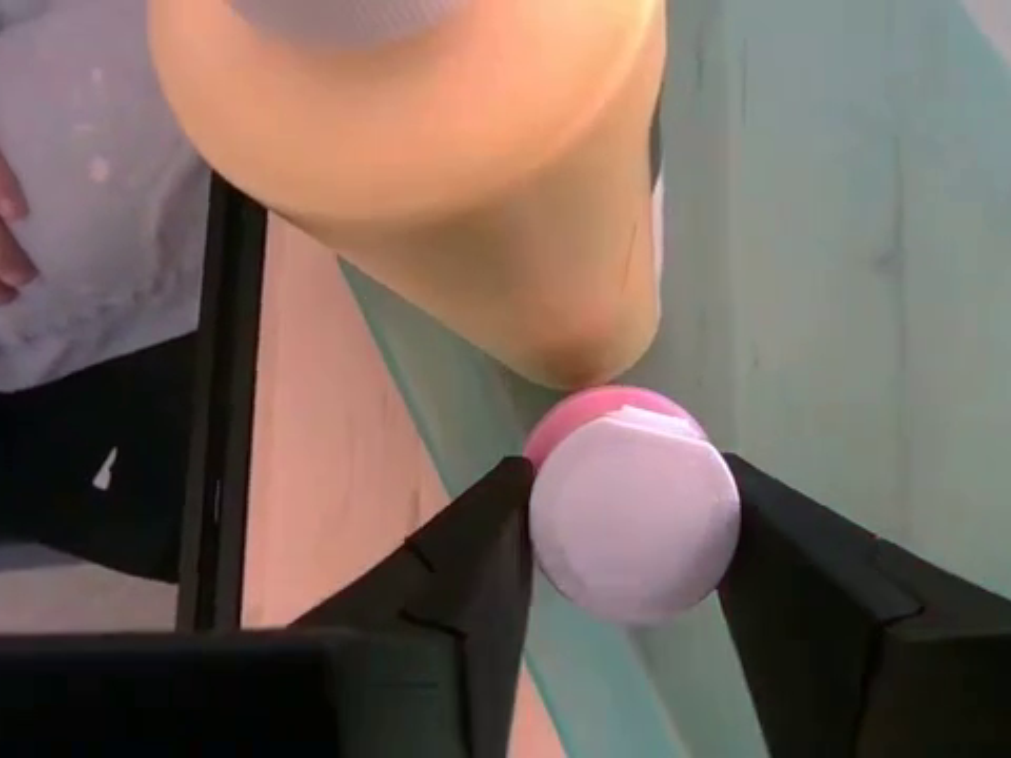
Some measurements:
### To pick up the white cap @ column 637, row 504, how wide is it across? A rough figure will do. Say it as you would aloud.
Three centimetres

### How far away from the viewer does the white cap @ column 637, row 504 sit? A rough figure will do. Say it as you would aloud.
Nine centimetres

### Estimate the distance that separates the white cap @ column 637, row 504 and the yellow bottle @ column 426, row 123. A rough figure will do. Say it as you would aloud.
Five centimetres

